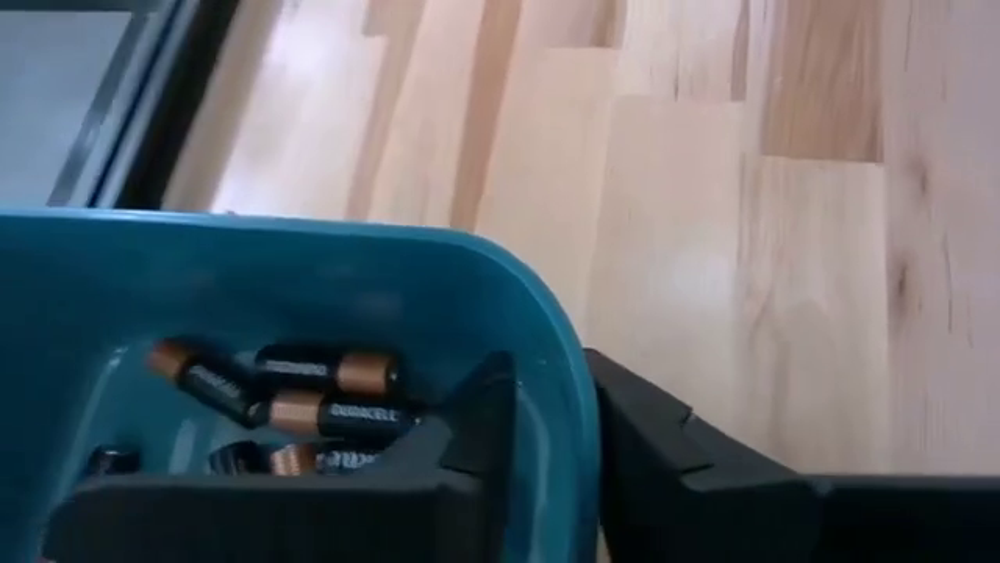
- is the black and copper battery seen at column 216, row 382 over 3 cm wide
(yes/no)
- No.
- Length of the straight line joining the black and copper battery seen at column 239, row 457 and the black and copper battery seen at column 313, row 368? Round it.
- 4 cm.
